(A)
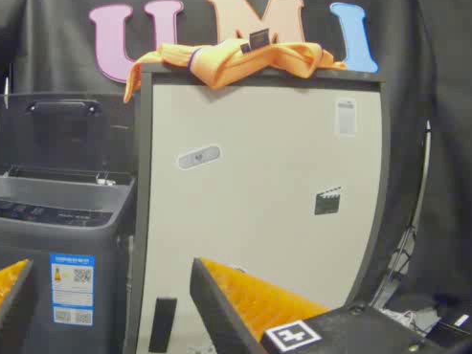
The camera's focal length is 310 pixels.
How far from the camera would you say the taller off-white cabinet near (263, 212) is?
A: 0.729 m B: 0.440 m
B

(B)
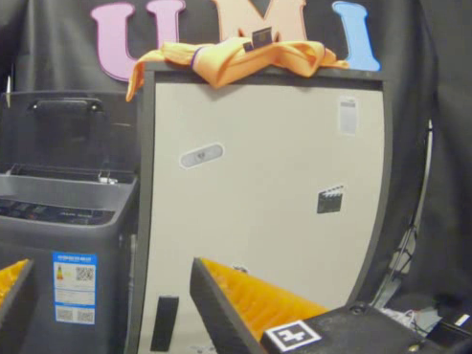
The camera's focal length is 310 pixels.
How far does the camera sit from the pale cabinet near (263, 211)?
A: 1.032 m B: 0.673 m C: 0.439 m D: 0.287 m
C

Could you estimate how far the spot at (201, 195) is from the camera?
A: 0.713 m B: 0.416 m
B

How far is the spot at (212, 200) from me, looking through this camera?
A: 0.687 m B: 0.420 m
B

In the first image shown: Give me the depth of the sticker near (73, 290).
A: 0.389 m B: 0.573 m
A

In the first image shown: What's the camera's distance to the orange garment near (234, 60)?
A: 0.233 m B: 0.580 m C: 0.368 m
C

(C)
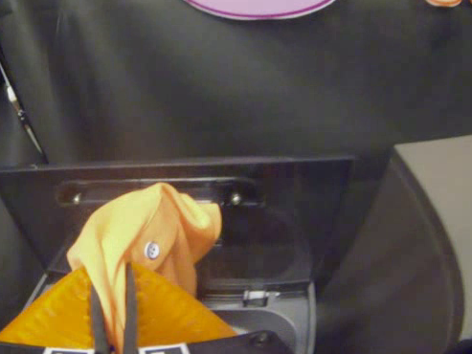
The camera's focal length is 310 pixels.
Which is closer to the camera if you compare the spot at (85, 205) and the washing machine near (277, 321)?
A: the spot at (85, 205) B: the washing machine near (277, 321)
A

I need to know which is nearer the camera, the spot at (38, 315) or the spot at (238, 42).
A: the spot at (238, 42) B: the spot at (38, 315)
B

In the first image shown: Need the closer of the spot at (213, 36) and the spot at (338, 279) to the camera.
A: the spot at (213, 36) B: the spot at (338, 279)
B

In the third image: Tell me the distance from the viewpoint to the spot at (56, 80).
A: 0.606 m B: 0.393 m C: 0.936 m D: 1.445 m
B

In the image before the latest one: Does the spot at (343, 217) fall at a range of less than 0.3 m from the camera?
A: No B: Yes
A

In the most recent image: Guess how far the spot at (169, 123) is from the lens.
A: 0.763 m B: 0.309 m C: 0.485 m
C

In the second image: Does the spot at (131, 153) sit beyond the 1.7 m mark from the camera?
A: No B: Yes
A

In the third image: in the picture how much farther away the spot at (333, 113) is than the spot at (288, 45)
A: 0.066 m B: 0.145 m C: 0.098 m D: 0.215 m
A

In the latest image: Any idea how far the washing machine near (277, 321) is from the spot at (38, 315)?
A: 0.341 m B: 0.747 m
A

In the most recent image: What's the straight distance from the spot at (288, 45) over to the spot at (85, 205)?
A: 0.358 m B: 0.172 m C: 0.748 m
A

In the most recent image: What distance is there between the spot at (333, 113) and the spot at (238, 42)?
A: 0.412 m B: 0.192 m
B

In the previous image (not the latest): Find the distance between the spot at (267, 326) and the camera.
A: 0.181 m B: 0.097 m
B

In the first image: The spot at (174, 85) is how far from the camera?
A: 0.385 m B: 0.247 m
A

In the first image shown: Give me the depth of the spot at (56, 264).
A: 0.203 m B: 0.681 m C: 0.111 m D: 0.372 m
D

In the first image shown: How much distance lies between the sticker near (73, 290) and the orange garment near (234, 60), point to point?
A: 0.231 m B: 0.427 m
B

